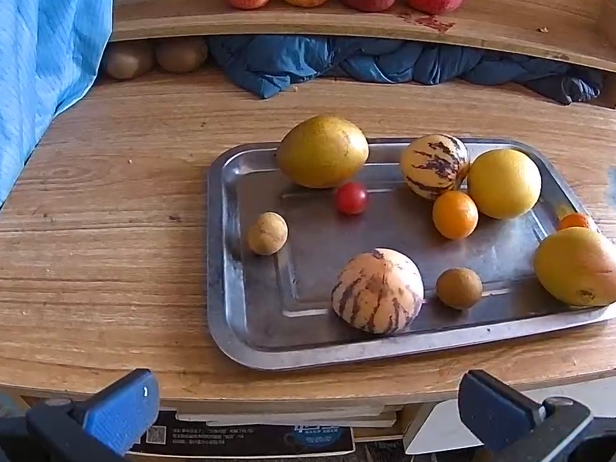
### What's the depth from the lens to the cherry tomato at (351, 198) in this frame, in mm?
349 millimetres

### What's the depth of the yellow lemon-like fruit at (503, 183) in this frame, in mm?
333 millimetres

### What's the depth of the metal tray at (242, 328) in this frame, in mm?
285 millimetres

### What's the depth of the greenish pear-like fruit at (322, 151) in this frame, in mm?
338 millimetres

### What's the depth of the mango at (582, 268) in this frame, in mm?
274 millimetres

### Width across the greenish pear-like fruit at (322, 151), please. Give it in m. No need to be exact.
0.06 metres

